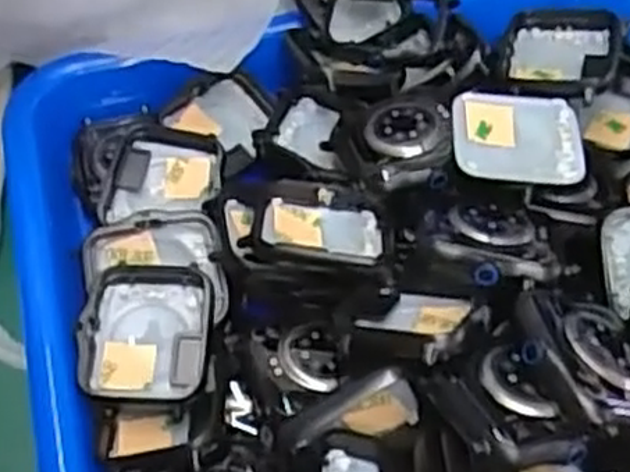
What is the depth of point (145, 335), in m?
0.278
